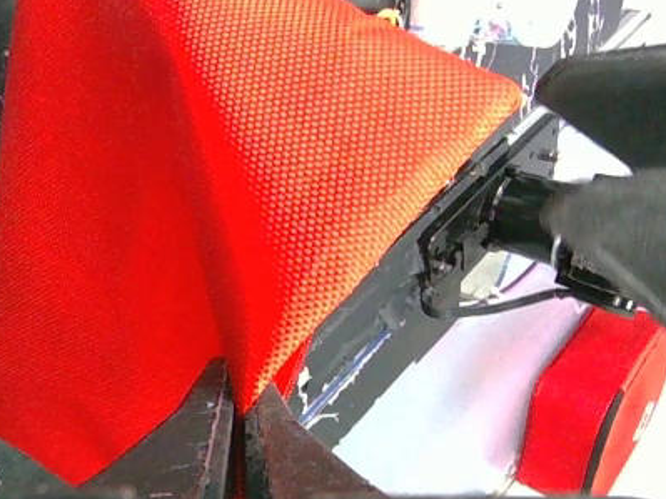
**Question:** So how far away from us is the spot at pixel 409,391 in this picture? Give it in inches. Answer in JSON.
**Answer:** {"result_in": 21.2}

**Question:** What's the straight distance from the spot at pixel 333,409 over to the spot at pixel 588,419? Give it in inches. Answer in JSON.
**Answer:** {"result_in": 18.1}

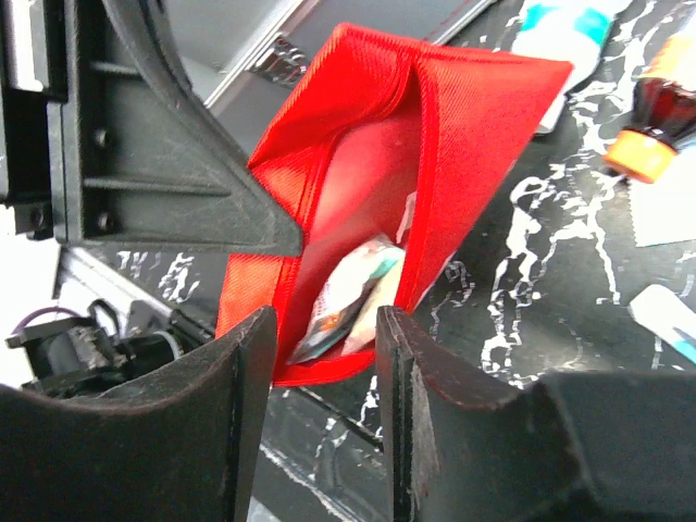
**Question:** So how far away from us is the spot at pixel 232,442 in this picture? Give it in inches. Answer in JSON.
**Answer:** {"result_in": 3.9}

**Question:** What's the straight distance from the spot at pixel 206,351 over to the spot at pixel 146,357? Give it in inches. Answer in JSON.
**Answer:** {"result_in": 14.5}

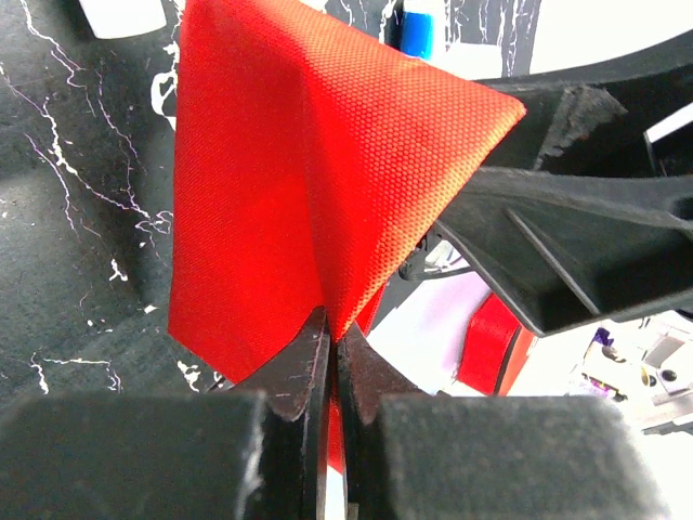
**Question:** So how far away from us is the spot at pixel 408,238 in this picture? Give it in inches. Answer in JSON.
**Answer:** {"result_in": 4.1}

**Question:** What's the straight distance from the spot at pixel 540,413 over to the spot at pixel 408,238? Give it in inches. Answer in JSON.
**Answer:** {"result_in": 2.9}

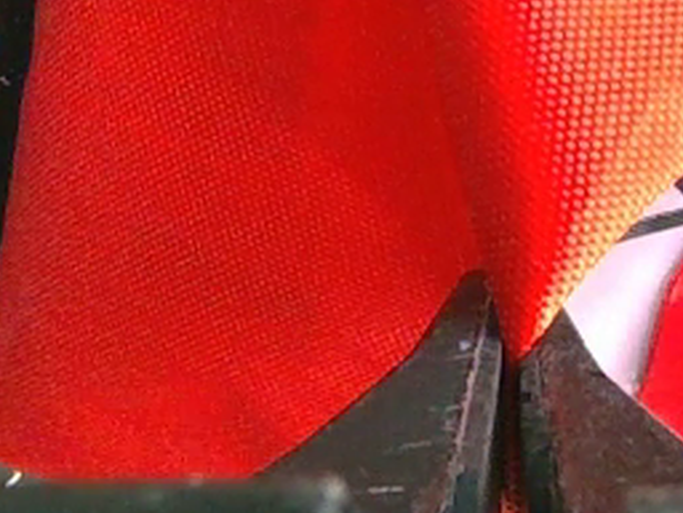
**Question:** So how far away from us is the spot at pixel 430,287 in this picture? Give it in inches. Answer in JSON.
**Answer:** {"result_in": 5.9}

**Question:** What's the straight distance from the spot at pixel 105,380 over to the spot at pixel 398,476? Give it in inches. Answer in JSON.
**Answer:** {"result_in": 5.2}

